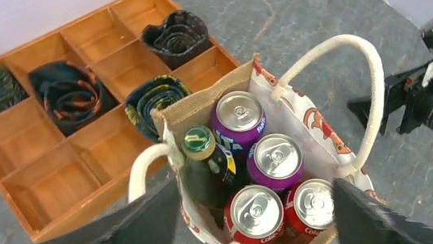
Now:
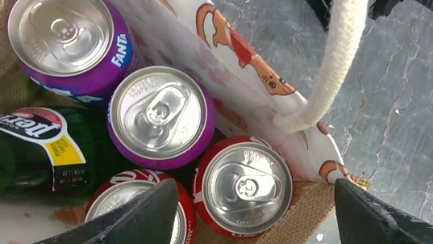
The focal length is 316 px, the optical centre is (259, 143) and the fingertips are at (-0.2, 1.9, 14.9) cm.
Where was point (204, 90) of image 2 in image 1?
[300, 151]
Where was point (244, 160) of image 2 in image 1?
[318, 189]
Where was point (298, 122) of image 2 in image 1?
[351, 168]
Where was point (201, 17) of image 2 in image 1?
[307, 114]
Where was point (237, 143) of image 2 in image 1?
[315, 179]
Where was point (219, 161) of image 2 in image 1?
[304, 186]
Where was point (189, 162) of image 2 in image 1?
[287, 187]
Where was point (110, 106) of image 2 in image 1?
[253, 149]
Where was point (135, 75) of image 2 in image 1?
[269, 136]
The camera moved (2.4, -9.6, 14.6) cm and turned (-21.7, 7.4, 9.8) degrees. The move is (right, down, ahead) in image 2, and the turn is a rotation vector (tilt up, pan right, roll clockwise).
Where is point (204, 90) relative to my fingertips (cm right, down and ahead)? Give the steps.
Match in image 1: (300, 151)
Lens distortion: small
Corrected for the turn = (300, 151) rotated by (21.7, -7.4, -9.8) degrees = (250, 23)
Parallax in y = 23 − 90 = -67 px
Pixels from centre = 23 − 143 = -120 px
Depth = (focal length × move down − pixels from centre × move ahead) / parallax = (316 × (-9.6) − (-120) × 14.6) / (-67) = (-3033.6 − (-1752)) / (-67) = -1281.6 / (-67) = 19.1 cm
Right of the camera = (x − centre x) × depth / focal length = (204 − 259) × 19.1 / 316 = -3.3 cm
Down from the camera = (y − centre y) × depth / focal length = (90 − 143) × 19.1 / 316 = -3.2 cm
Offset = (right, down, depth) − fingertips = (-3.3, -3.2, 19.1) − (-0.2, 1.9, 14.9) = (-3.1, -5.1, 4.2) cm
Is that point where the fingertips would close? no
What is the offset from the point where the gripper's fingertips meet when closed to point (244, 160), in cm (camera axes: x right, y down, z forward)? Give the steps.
Match in image 1: (318, 189)
Lens distortion: small
Corrected for the turn = (318, 189) rotated by (21.7, -7.4, -9.8) degrees = (274, 61)
Parallax in y = 61 − 160 = -99 px
Pixels from centre = 61 − 143 = -82 px
Depth = (focal length × move down − pixels from centre × move ahead) / parallax = (316 × (-9.6) − (-82) × 14.6) / (-99) = (-3033.6 − (-1197.2)) / (-99) = -1836.4 / (-99) = 18.5 cm
Right of the camera = (x − centre x) × depth / focal length = (244 − 259) × 18.5 / 316 = -0.9 cm
Down from the camera = (y − centre y) × depth / focal length = (160 − 143) × 18.5 / 316 = 1.0 cm
Offset = (right, down, depth) − fingertips = (-0.9, 1.0, 18.5) − (-0.2, 1.9, 14.9) = (-0.7, -0.9, 3.6) cm
Is that point where the fingertips would close? no
